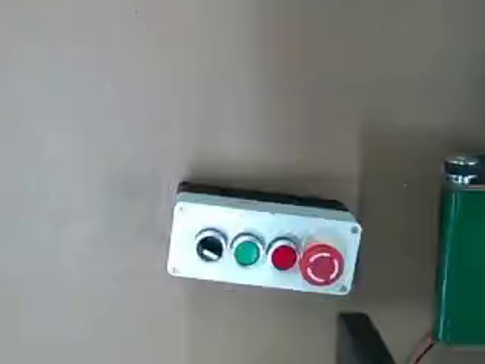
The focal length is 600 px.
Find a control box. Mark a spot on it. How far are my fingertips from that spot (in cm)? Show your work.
Where the fingertips would meet: at (165, 321), depth ≈ 15.6 cm
Control box: at (234, 235), depth ≈ 53.6 cm
Ahead = object depth - fingertip depth = 53.6 - 15.6 = 38.0 cm
Right of the fingertips ≈ 4.1 cm
Down from the fingertips ≈ 4.6 cm
Straight-line distance = sqrt(ahead^2 + right^2 + down^2) = sqrt(38.0^2 + 4.1^2 + 4.6^2) = 38.5 cm
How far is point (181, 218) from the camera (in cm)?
53.6
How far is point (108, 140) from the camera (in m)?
0.589
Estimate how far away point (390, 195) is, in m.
0.601
